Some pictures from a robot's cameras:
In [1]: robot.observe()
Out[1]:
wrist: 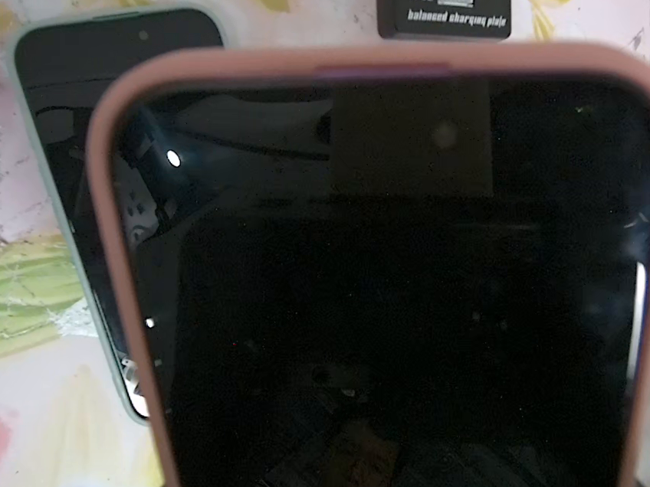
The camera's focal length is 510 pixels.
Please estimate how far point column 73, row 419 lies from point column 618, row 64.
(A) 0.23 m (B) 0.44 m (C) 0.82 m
A
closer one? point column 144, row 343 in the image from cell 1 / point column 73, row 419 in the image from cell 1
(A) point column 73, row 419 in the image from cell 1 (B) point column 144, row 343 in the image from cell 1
B
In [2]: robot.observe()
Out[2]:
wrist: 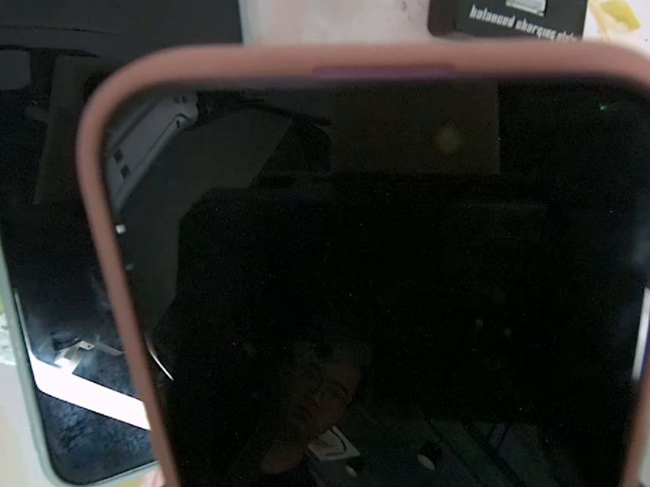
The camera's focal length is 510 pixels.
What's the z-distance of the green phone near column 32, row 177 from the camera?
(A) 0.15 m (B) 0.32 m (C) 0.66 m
A
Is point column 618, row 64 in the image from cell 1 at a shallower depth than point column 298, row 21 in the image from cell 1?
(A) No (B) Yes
B
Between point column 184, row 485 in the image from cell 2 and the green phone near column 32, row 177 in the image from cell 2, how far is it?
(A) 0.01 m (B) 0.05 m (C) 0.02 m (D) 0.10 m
D
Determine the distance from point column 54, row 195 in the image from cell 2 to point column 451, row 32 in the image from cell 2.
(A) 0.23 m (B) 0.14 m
B
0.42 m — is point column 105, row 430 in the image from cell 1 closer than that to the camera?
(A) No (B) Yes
B
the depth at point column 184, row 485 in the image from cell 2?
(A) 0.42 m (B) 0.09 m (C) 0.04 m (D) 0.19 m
B
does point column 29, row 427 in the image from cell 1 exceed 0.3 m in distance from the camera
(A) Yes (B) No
B
